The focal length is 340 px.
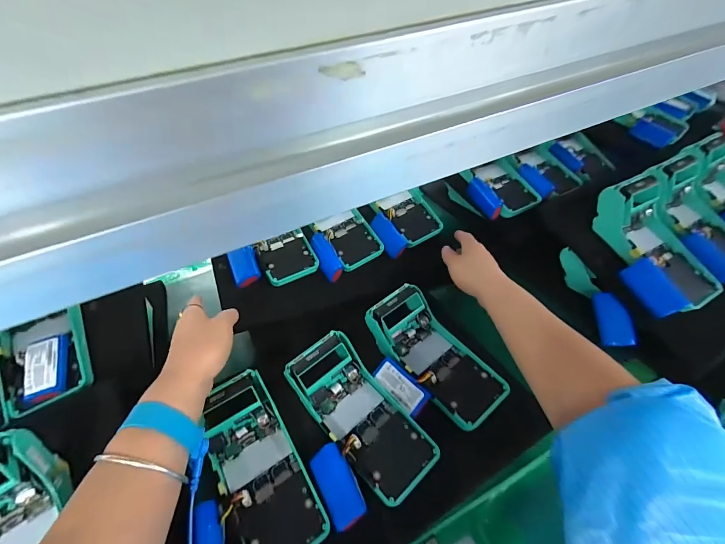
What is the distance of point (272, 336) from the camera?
0.486 metres

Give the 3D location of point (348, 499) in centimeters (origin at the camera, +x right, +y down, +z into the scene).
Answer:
(-1.2, 20.8, 31.2)

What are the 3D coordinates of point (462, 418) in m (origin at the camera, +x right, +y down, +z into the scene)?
(0.105, 0.153, 0.359)

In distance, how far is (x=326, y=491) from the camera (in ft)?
1.062

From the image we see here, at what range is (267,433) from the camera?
37.8 centimetres

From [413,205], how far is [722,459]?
1.474ft

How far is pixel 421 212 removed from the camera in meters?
0.561

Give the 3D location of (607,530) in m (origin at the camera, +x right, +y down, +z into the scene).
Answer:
(0.145, 0.153, 0.202)

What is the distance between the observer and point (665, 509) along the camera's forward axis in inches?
7.22

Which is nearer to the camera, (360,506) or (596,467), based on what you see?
(596,467)

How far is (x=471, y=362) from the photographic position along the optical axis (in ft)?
1.346

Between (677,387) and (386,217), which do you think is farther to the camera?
(386,217)

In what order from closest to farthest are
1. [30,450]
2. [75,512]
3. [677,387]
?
[75,512], [677,387], [30,450]

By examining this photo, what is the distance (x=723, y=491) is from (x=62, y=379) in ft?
1.807

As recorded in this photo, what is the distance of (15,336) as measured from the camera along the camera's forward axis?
408 mm

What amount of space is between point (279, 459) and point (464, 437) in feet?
0.678

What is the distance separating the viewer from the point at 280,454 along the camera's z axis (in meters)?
0.352

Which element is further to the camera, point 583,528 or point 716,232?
point 716,232

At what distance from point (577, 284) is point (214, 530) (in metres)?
0.514

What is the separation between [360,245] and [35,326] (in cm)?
42.7

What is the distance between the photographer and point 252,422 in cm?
36.1

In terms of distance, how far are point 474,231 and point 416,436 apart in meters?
0.402

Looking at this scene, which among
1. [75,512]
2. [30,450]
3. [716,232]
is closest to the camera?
[75,512]
